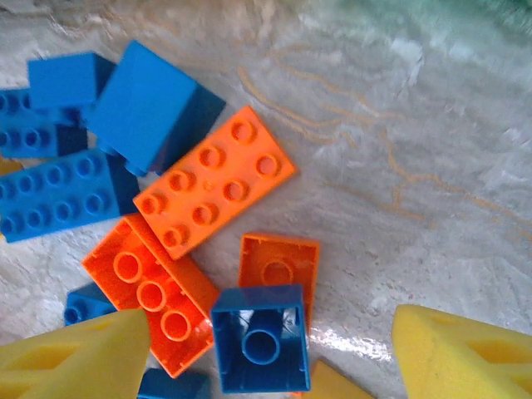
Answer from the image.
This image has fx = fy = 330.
**Question:** If a tool sweeps the blue brick at column 154, row 112 rightward in the camera image, does the blue brick at column 154, row 112 get closer to the orange brick at column 238, row 164?
**Answer:** yes

**Question:** If the aim is to nudge the orange brick at column 238, row 164 so it ends up nearer the blue brick at column 154, row 112, should the gripper contact the orange brick at column 238, row 164 on its right or left side from the camera's perspective?
**Answer:** right

